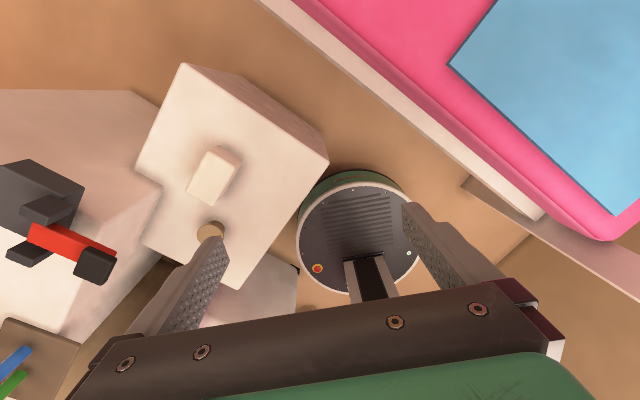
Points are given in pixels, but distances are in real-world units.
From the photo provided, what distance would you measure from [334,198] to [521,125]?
0.661 m

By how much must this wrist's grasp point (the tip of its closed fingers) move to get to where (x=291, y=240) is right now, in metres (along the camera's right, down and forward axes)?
(-0.153, 0.203, 1.284)

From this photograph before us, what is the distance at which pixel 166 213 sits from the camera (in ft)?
2.518

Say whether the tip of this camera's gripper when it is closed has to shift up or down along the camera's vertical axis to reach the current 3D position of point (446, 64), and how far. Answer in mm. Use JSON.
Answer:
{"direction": "up", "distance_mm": 271}

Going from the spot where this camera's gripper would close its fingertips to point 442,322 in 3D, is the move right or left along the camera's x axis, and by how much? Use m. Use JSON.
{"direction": "right", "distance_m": 0.034}

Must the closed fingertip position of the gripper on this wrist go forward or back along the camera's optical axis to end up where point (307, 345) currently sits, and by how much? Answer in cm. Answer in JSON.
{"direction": "back", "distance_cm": 9.9}

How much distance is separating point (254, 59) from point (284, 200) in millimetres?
709

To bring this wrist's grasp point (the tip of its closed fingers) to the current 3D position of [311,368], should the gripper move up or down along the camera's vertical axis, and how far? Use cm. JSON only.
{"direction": "down", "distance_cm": 1.7}

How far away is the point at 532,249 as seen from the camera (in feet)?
4.671

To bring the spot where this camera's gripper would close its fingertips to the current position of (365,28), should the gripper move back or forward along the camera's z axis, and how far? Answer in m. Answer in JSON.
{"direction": "forward", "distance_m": 0.306}

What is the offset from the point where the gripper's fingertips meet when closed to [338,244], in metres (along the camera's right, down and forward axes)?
(0.086, 0.174, 0.987)

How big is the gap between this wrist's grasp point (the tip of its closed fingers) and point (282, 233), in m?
1.291

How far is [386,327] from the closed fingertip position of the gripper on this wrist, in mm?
101

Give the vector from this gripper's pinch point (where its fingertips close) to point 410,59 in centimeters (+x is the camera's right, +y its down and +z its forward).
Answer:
(17.2, -28.0, 32.2)

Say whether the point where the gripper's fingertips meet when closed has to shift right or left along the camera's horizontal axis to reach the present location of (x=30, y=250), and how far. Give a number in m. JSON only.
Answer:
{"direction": "left", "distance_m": 0.486}

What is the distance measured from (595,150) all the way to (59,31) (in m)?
1.784

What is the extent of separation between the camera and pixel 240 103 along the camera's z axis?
0.661 m

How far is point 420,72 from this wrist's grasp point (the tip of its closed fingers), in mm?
465

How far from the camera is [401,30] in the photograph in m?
0.465

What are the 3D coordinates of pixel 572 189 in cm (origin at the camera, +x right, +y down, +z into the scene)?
(57.0, -2.4, 59.3)
